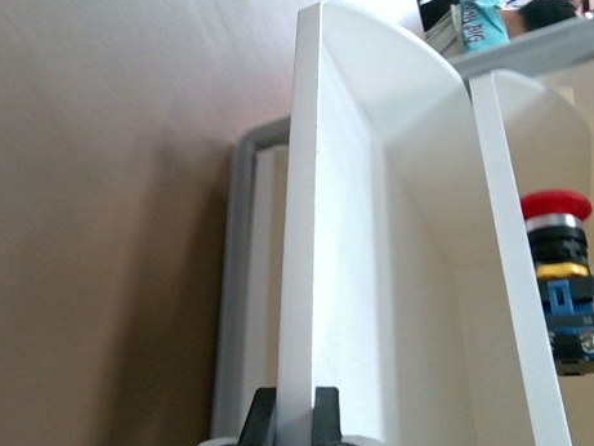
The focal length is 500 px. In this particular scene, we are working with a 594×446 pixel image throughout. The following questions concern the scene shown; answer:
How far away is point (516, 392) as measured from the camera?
306 mm

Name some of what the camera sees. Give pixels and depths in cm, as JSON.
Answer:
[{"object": "red-capped button", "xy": [561, 281], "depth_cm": 20.6}]

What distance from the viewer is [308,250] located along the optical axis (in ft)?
0.54

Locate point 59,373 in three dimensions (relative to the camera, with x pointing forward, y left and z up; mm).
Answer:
(185, 86, -55)

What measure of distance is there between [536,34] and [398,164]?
0.10m

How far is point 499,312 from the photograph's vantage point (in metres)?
0.34

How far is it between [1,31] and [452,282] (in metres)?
0.29

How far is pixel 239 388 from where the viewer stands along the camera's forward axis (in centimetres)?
24.7

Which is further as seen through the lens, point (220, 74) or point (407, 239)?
point (220, 74)

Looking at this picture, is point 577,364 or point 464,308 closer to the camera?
point 577,364

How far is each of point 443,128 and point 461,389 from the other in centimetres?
16.3

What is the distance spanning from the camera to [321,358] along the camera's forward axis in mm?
178

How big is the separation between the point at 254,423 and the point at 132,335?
10.2 cm

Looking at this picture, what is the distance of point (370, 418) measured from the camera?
0.20 m

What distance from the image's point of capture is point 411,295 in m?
0.27

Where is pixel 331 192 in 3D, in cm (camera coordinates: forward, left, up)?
(22.5, -1.6, 1.4)

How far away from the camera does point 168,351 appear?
0.24 meters

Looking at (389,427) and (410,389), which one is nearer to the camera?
(389,427)
